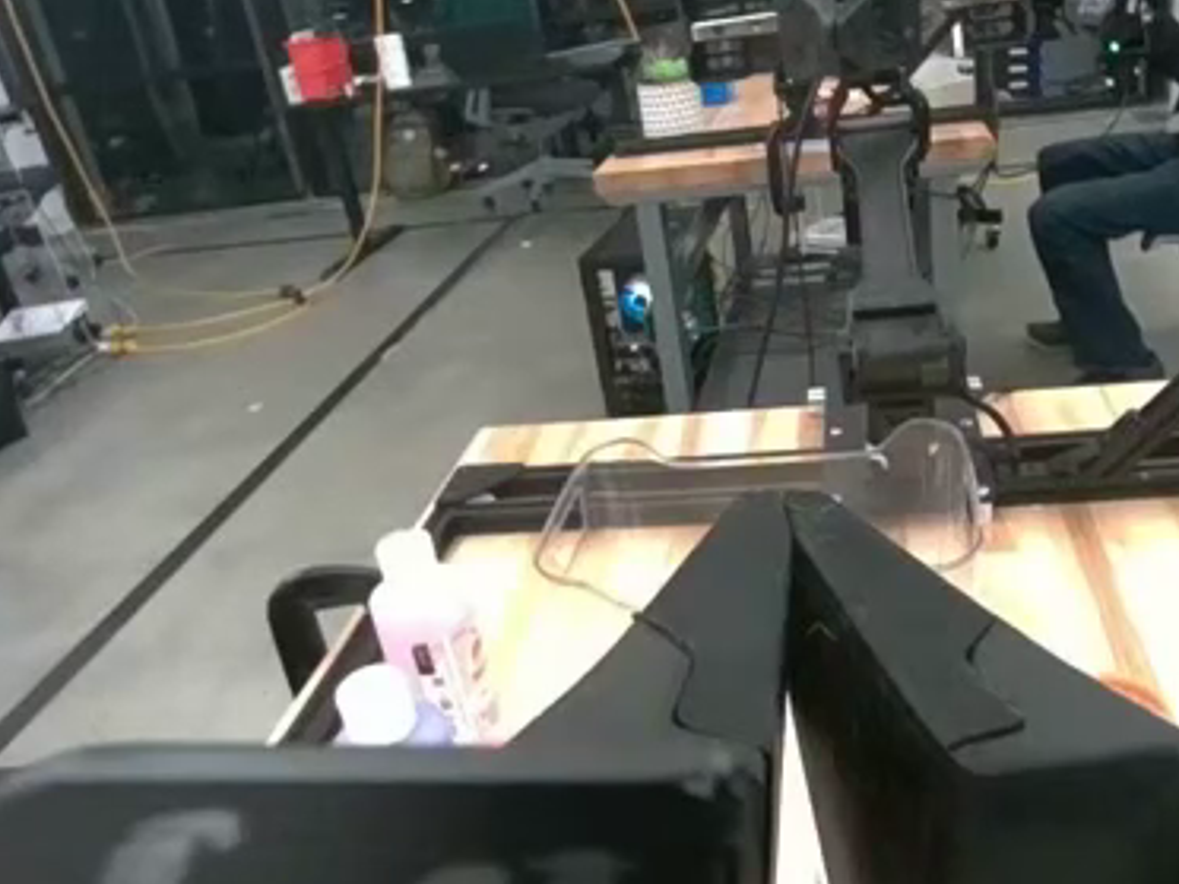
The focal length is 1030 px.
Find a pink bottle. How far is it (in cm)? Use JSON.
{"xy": [423, 613], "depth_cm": 50.8}
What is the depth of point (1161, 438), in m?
0.737
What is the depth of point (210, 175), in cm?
504.4
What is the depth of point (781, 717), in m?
0.063
